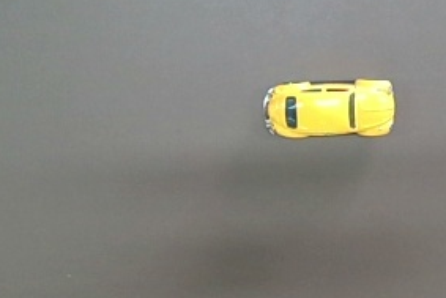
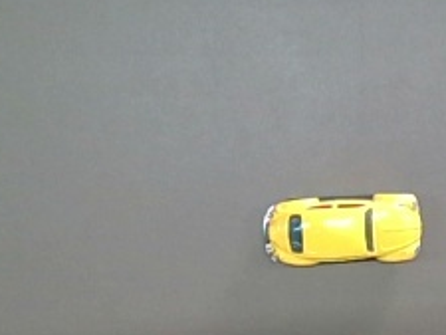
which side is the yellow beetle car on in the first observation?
Right.
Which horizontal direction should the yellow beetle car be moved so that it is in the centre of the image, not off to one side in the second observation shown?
Left.
